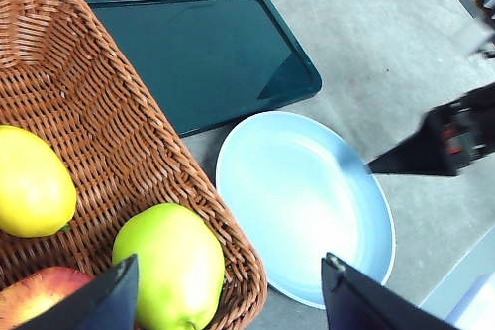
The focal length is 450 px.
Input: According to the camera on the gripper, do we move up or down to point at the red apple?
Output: Down.
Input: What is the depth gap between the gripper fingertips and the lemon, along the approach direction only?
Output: Around 14.1 centimeters forward.
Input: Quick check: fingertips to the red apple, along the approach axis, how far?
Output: Around 8.4 centimeters forward.
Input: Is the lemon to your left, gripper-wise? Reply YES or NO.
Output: YES.
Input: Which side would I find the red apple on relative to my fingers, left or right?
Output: The red apple? left.
